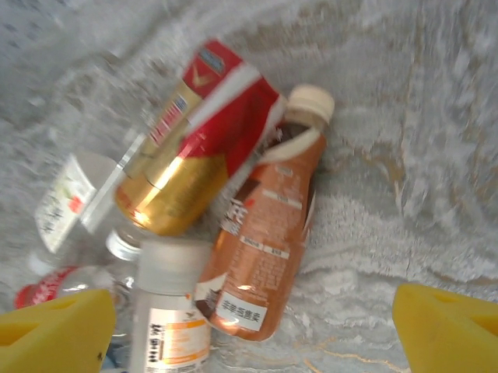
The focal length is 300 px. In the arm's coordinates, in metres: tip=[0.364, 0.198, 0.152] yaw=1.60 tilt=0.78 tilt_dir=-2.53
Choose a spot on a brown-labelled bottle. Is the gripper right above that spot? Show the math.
Brown-labelled bottle: pixel (244, 285)
Spot straight below the gripper: (345, 268)
Error right in the image: about -0.044 m
Error up in the image: about -0.006 m
Image right, in the arm's axes = (cos(yaw), sin(yaw)) = (cos(1.60), sin(1.60)) = (-0.029, 1.000)
Image up, in the arm's axes = (-sin(yaw), cos(yaw)) = (-1.000, -0.029)
Move = error right * image right + error up * image up = -0.044 * (-0.029, 1.000) + (-0.006) * (-1.000, -0.029) = (0.007, -0.044) m
New position = tip + move = (0.364, 0.198) + (0.007, -0.044) = (0.371, 0.154) m
Distance to move = sqrt(0.007^2 + (-0.044)^2) = 0.045 m
Lined up (within 0.02 m)? 0.045 >= 0.02, so no
